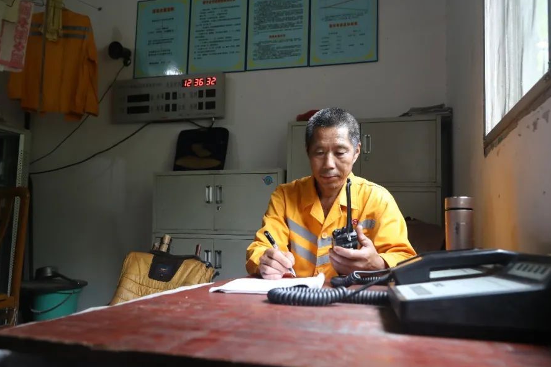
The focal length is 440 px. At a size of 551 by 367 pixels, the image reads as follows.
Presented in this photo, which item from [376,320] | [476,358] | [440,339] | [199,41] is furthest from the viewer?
[199,41]

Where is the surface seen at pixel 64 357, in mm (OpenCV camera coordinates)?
(-227, 187, 466)

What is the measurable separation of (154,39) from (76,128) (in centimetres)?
107

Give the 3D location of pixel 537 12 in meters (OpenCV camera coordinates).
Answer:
(0.66, -0.44, 1.14)

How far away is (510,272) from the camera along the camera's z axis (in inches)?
24.4

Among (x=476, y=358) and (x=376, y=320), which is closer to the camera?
(x=476, y=358)

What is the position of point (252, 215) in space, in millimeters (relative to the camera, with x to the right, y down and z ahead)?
(-159, 220, 3024)

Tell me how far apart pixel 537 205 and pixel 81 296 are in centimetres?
368

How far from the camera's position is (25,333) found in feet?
1.63

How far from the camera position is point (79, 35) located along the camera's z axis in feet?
11.6

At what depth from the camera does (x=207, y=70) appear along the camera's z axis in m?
3.69

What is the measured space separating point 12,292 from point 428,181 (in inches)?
103

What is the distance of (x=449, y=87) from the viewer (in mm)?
3022

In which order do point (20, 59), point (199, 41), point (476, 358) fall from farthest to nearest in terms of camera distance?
point (199, 41)
point (20, 59)
point (476, 358)

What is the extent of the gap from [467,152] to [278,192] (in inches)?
42.4

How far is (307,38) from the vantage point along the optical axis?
349cm

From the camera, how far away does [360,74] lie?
3.35m

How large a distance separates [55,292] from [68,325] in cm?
301

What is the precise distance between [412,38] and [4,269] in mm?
3492

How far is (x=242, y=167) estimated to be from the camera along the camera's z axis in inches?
138

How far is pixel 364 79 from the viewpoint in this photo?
11.0 ft

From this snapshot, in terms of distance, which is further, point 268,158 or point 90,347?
point 268,158

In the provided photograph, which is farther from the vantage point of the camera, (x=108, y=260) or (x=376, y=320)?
(x=108, y=260)
